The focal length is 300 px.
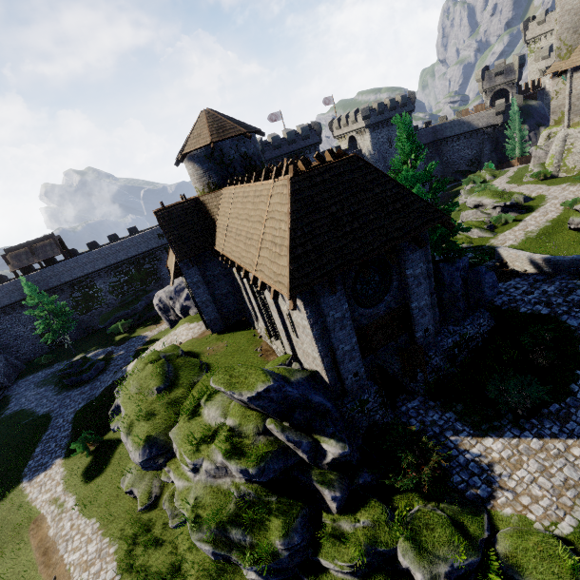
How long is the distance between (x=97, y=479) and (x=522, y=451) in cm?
2209

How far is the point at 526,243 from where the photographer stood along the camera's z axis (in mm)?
24026

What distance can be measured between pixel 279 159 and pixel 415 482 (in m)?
45.4

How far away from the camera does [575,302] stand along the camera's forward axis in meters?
14.0

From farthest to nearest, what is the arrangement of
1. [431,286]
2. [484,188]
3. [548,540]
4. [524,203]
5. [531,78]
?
[531,78], [484,188], [524,203], [431,286], [548,540]

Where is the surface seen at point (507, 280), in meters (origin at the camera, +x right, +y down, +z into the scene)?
(12.16, -0.52, 17.17)

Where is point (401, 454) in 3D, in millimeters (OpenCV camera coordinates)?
(3843, 5650, 10571)

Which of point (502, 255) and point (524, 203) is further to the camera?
point (524, 203)

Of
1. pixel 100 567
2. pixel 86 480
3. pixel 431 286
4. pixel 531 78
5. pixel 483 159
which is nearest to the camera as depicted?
pixel 431 286

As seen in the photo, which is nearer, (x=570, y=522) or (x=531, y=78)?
(x=570, y=522)

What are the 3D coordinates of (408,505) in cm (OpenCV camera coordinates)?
(400, 729, 1040)

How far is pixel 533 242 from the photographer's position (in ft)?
78.2

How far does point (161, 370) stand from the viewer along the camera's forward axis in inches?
674

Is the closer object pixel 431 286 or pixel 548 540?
pixel 548 540

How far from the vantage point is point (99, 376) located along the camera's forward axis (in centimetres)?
2968

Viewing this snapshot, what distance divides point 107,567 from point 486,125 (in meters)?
72.0

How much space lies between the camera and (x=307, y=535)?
1022 centimetres

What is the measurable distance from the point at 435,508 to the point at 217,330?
1620cm

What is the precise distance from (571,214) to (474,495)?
26.0 meters

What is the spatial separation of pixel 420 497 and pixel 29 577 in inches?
770

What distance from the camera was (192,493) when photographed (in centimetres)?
1196

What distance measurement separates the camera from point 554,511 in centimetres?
944

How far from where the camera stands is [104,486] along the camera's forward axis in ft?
58.4
